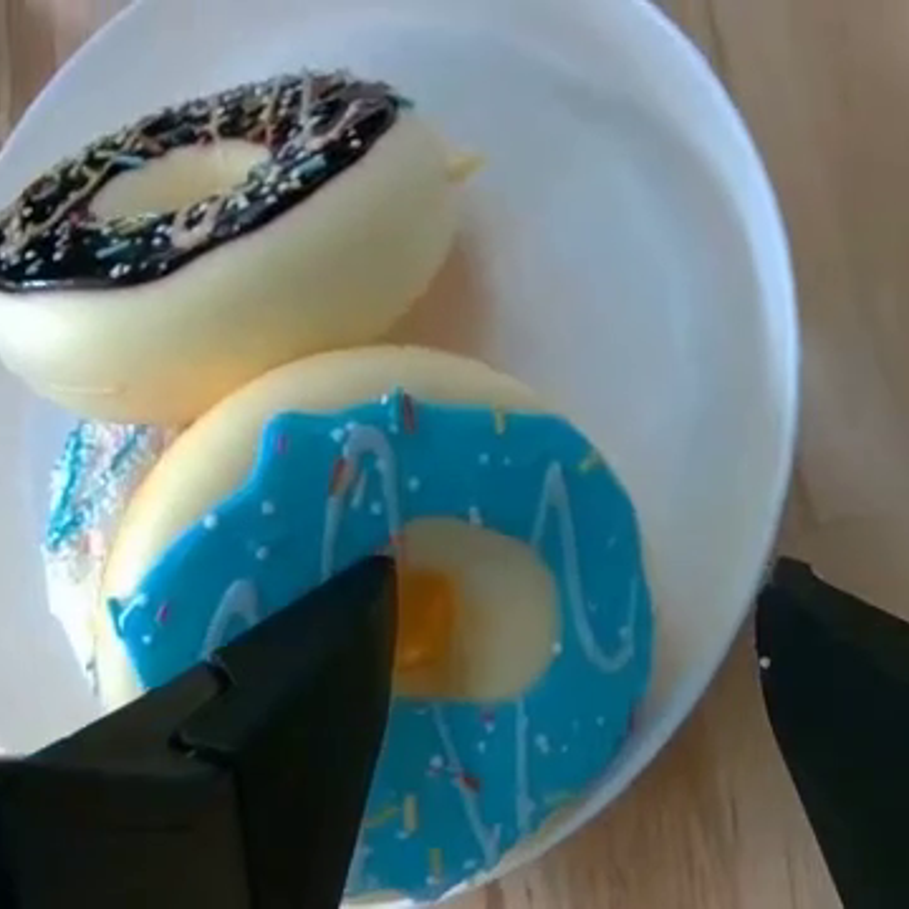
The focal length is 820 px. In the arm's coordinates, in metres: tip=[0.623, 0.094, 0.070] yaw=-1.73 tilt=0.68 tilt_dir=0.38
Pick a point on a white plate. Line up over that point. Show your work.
White plate: pixel (715, 279)
Going straight down, the gripper lands at: (607, 607)
Gap right in the picture ~ 0.014 m
Gap up in the picture ~ 0.056 m
Picture right, in the arm's axes = (cos(yaw), sin(yaw)) = (cos(-1.73), sin(-1.73)) = (-0.159, -0.987)
Picture up, in the arm's axes = (-sin(yaw), cos(yaw)) = (0.987, -0.159)
Move = gap right * picture right + gap up * picture up = 0.014 * (-0.159, -0.987) + 0.056 * (0.987, -0.159) = (0.053, -0.023) m
Target = tip + move = (0.623, 0.094) + (0.053, -0.023) = (0.676, 0.071) m
Length of the move = sqrt(0.053**2 + (-0.023)**2) = 0.058 m
Already lined up (within 0.02 m)? 0.058 >= 0.02, so no
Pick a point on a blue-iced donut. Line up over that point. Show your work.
Blue-iced donut: pixel (511, 506)
Going straight down, the gripper lands at: (607, 607)
Gap right in the picture ~ -0.009 m
Gap up in the picture ~ 0.013 m
Picture right, in the arm's axes = (cos(yaw), sin(yaw)) = (cos(-1.73), sin(-1.73)) = (-0.159, -0.987)
Picture up, in the arm's axes = (-sin(yaw), cos(yaw)) = (0.987, -0.159)
Move = gap right * picture right + gap up * picture up = -0.009 * (-0.159, -0.987) + 0.013 * (0.987, -0.159) = (0.014, 0.007) m
Target = tip + move = (0.623, 0.094) + (0.014, 0.007) = (0.637, 0.101) m
Length of the move = sqrt(0.014**2 + 0.007**2) = 0.016 m
Already lined up (within 0.02 m)? 0.016 < 0.02, so yes
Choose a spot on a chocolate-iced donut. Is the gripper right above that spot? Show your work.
Chocolate-iced donut: pixel (208, 228)
Going straight down, the gripper lands at: (607, 607)
Gap right in the picture ~ -0.048 m
Gap up in the picture ~ 0.052 m
Picture right, in the arm's axes = (cos(yaw), sin(yaw)) = (cos(-1.73), sin(-1.73)) = (-0.159, -0.987)
Picture up, in the arm's axes = (-sin(yaw), cos(yaw)) = (0.987, -0.159)
Move = gap right * picture right + gap up * picture up = -0.048 * (-0.159, -0.987) + 0.052 * (0.987, -0.159) = (0.059, 0.039) m
Target = tip + move = (0.623, 0.094) + (0.059, 0.039) = (0.682, 0.133) m
Length of the move = sqrt(0.059**2 + 0.039**2) = 0.071 m
Lined up (within 0.02 m)? 0.071 >= 0.02, so no
